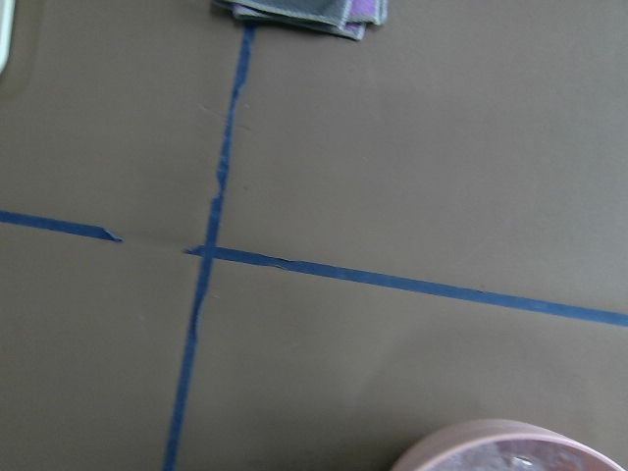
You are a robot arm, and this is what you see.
the spot at pixel [504, 377] depth	38.0 centimetres
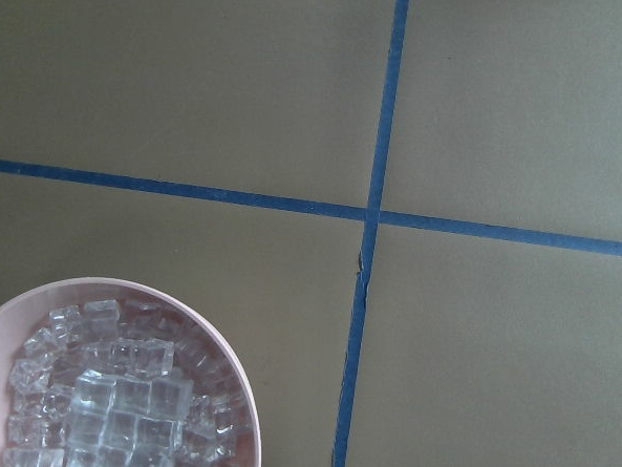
the spot at pixel [493, 267] depth	37.3 centimetres
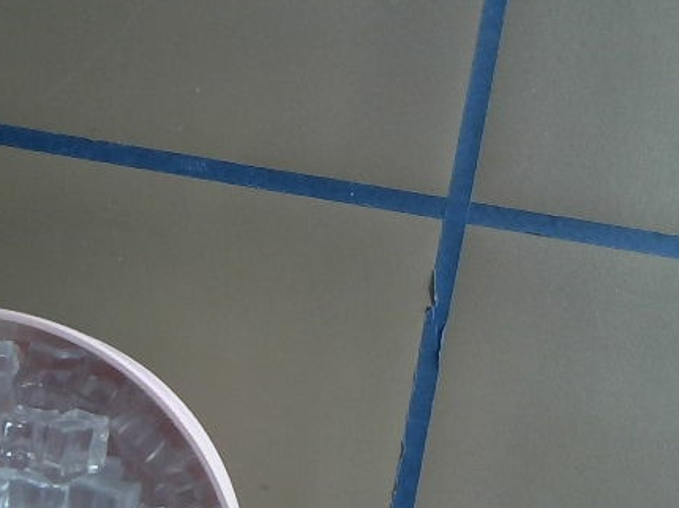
the spot at pixel [596, 308] depth	32.8 centimetres
